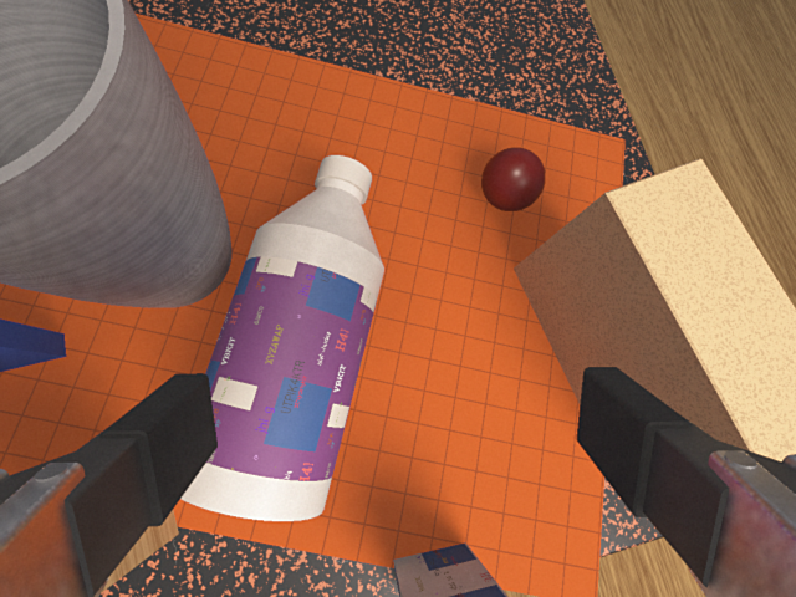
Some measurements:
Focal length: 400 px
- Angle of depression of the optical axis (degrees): 74°
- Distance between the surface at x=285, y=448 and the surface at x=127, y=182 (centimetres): 10.9 cm
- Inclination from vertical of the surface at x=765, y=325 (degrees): 90°
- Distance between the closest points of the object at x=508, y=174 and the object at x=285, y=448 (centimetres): 7.3 cm
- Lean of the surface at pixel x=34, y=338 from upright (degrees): 0°
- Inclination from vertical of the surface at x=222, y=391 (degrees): 59°
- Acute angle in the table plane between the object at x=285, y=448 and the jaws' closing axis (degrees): 76°
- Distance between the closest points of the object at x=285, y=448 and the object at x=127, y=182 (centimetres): 1.4 cm
